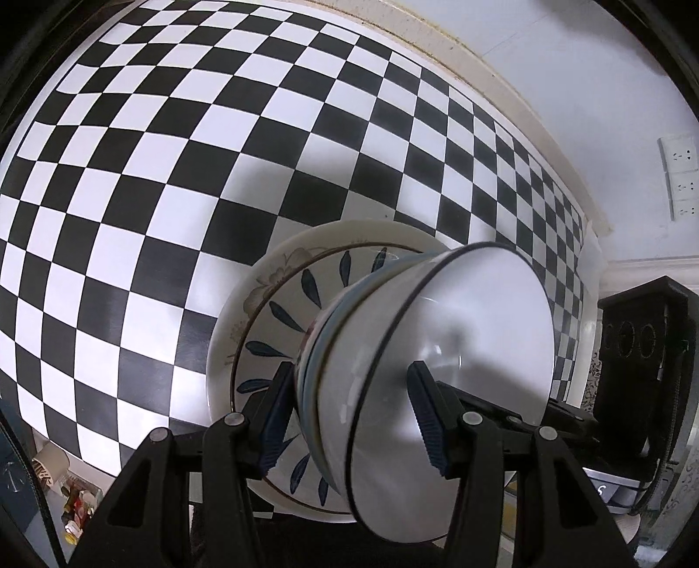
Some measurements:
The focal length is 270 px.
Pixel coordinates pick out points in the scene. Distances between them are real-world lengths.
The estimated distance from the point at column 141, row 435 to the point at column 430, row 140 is 360 millimetres.
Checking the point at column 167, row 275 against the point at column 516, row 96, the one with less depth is the point at column 167, row 275.
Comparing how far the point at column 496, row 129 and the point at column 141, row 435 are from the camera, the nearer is the point at column 141, row 435.
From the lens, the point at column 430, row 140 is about 229 millimetres away.
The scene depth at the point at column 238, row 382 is 122 millimetres.
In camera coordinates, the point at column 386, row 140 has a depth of 208 millimetres.
